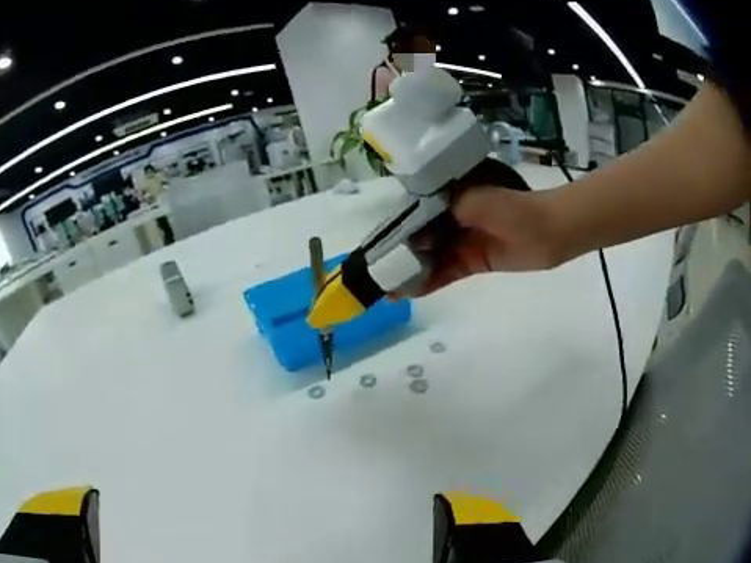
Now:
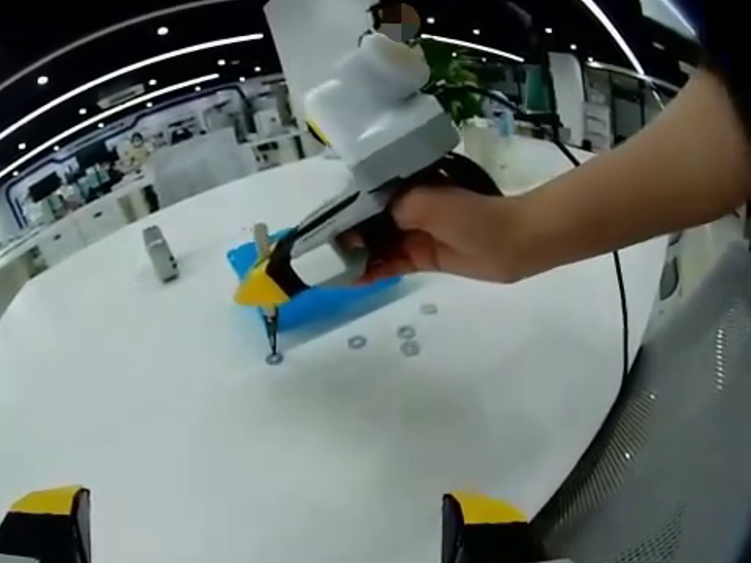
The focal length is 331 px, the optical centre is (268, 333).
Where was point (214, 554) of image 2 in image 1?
out of view
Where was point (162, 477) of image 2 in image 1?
[183, 503]
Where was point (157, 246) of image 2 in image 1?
[174, 282]
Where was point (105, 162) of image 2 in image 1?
[121, 190]
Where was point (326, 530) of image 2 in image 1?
[341, 553]
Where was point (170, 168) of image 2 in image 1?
[184, 199]
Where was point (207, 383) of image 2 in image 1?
[227, 415]
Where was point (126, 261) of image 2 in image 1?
[142, 294]
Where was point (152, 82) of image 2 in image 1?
[167, 111]
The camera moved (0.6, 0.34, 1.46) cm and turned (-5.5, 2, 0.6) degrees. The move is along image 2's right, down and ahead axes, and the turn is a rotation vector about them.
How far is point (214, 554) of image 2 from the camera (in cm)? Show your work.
Match in image 1: out of view, so can't triangulate
Estimated depth ≈ 16.5 cm
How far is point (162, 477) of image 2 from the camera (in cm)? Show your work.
Match in image 1: (183, 503)
Lens distortion: too large to triangulate
Estimated depth ≈ 21.9 cm
